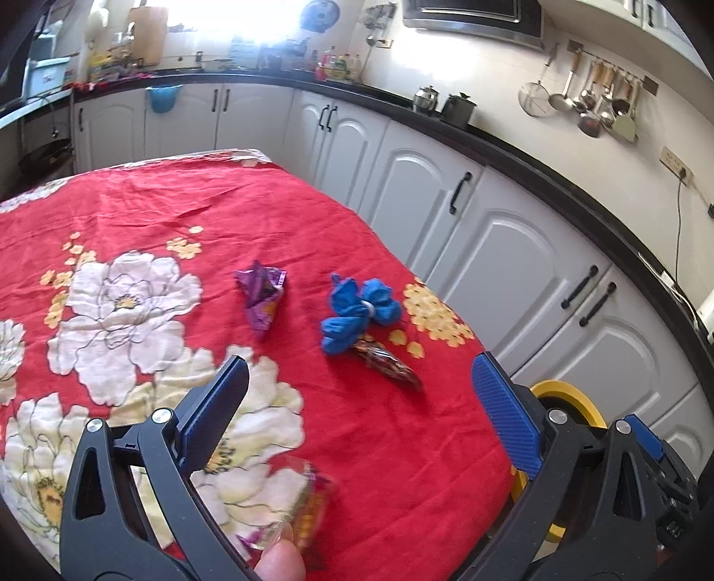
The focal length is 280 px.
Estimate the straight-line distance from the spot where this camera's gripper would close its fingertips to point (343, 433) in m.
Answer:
0.084

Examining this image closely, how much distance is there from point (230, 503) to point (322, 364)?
131mm

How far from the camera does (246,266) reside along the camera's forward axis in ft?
0.865

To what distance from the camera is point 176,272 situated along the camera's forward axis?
229mm

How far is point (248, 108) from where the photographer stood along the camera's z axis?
1177 mm

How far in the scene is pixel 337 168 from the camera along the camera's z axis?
3.603 ft

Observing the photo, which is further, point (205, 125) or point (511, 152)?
point (205, 125)

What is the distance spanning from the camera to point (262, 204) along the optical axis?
0.358 m

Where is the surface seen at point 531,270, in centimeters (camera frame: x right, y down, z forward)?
(41.5, -3.3, 55.7)

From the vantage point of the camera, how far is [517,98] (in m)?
0.850

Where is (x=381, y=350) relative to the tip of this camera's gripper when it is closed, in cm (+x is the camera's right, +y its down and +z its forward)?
(2.2, 2.2, 10.1)

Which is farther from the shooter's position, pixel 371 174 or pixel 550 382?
pixel 371 174

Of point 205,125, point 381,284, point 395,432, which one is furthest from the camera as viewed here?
point 205,125

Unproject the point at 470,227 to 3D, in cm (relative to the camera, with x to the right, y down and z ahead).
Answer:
(30.0, -15.1, 67.5)

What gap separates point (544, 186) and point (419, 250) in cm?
44.0

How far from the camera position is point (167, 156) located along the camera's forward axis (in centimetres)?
107.2

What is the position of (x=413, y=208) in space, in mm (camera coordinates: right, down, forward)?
(176, -235, 821)

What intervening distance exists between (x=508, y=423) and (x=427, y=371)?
0.168 meters

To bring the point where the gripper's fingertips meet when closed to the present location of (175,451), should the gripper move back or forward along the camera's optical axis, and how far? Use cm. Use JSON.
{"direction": "back", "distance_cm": 7.7}

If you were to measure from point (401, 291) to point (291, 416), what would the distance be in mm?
178

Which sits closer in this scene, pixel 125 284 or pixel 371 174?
pixel 125 284

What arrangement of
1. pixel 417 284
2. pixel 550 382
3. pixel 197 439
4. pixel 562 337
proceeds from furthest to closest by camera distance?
pixel 562 337 > pixel 550 382 > pixel 417 284 > pixel 197 439

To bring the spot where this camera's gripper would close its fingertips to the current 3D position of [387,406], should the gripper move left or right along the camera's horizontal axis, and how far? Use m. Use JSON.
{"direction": "right", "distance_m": 0.025}

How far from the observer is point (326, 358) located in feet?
0.718

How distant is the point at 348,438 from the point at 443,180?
711 mm

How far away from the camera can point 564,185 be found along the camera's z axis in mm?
813

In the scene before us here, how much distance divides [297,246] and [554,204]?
53.8 cm
